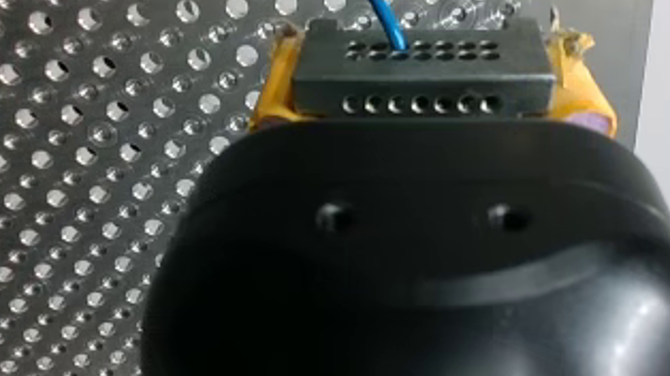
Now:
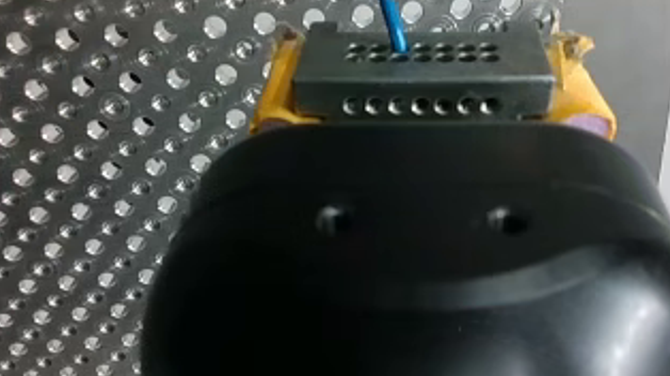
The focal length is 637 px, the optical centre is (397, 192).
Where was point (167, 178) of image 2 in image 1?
[142, 164]
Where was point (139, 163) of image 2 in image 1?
[114, 149]
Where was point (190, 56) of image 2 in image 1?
[163, 40]
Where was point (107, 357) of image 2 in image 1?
[85, 344]
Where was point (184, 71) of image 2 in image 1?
[158, 56]
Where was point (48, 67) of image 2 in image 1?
[21, 51]
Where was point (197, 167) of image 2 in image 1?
[171, 153]
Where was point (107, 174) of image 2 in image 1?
[82, 159]
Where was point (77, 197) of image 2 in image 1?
[53, 183]
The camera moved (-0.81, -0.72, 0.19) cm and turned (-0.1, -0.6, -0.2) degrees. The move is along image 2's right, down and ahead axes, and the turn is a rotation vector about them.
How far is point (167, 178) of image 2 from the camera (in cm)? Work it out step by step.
Match in image 1: (142, 164)
Lens distortion: small
With the camera's turn undone = (142, 164) rotated by (0.1, 0.6, 0.2) degrees = (150, 162)
Parallax in x = 150 - 167 = -17 px
Pixels from centre = 150 - 397 = -247 px
Depth = (focal length × move right - pixels from centre × move ahead) / parallax = (637 × (-0.81) - (-247) × 0.19) / (-17) = (-515.97 - (-46.93)) / (-17) = -469.04 / (-17) = 27.6 cm
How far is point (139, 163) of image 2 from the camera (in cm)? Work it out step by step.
Match in image 1: (114, 149)
Lens distortion: small
With the camera's turn undone = (114, 149) rotated by (0.1, 0.6, 0.2) degrees = (122, 147)
Parallax in x = 122 - 139 = -17 px
Pixels from centre = 122 - 397 = -275 px
Depth = (focal length × move right - pixels from centre × move ahead) / parallax = (637 × (-0.81) - (-275) × 0.19) / (-17) = (-515.97 - (-52.25)) / (-17) = -463.72 / (-17) = 27.3 cm
